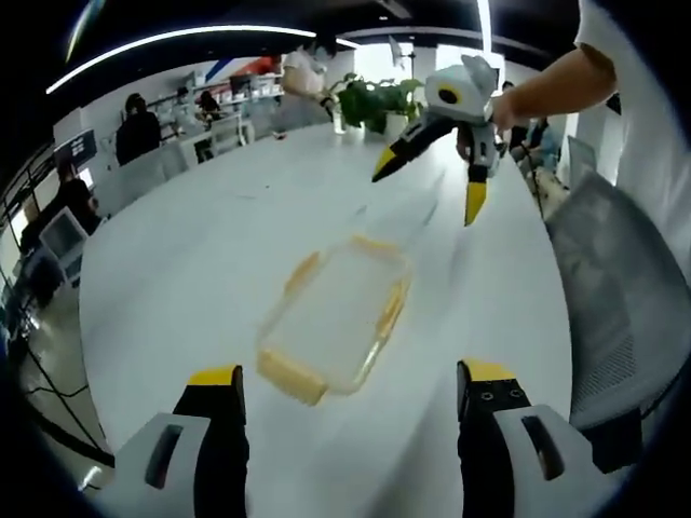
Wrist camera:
Of the two, point (x=434, y=446) and point (x=339, y=86), which one is farther back?
=> point (x=339, y=86)
Can you tell how far point (x=254, y=81) is from the camera? In m, please. Number only.
=> 2.952
Can you estimate how far point (x=254, y=81) is from point (x=407, y=367)? In m, please. Number only.
=> 4.715
what is distance of point (x=410, y=218) to the camera
In m, please. Number only.
=> 0.354
which of point (x=252, y=420) and point (x=407, y=367) does the camera see from farther away
=> point (x=407, y=367)
